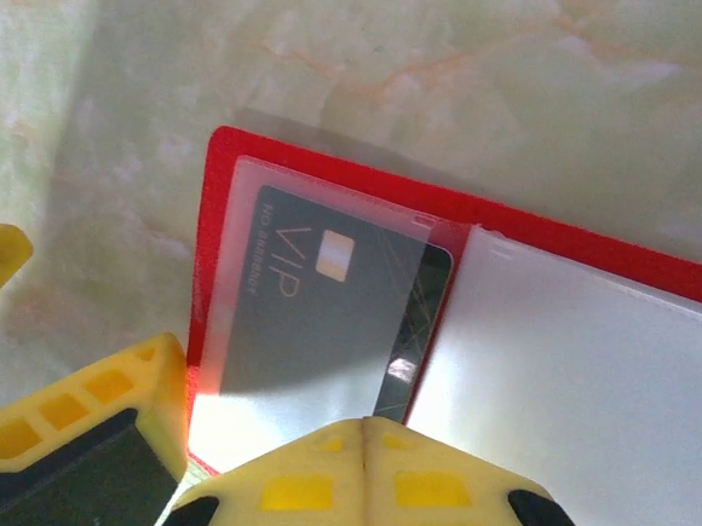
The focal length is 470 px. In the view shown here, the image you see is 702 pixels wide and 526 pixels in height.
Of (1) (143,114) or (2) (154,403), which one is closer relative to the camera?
(2) (154,403)

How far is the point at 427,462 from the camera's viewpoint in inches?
2.86

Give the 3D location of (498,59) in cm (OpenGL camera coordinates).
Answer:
(3.1, 4.3, -9.8)

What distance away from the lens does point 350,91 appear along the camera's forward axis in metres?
0.116

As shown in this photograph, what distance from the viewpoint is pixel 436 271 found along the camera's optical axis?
0.102 metres

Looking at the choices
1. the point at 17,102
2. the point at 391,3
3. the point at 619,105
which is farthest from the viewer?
the point at 17,102

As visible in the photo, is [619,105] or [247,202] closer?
[619,105]

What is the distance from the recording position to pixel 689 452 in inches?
3.31

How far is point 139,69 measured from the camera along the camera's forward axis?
155 mm

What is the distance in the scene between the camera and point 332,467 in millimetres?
72

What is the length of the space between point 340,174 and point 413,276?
0.099 feet

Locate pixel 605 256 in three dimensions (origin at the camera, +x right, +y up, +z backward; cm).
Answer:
(4.9, 0.1, -9.0)

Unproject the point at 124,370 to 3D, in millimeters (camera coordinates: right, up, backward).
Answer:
(-61, -29, -126)

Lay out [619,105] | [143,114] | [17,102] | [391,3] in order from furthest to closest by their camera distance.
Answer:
[17,102], [143,114], [391,3], [619,105]

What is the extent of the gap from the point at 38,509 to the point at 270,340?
0.060 metres

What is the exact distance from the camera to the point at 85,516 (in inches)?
4.18

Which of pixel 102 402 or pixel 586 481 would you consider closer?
pixel 586 481

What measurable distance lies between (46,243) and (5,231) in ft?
0.049

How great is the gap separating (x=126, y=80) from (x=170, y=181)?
40mm

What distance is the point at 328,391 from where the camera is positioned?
0.119 metres

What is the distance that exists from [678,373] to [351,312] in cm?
6.6

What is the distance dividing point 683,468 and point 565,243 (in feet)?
0.150

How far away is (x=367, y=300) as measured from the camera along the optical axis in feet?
0.361
